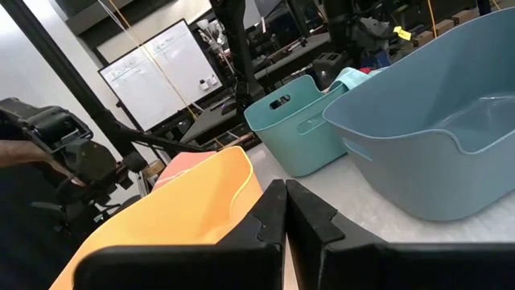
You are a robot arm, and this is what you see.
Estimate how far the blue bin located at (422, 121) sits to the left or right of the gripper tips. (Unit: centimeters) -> It comes to 22.9 cm to the right.
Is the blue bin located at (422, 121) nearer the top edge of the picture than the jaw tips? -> Yes.
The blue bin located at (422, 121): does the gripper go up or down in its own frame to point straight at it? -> It's down in the gripper's frame.
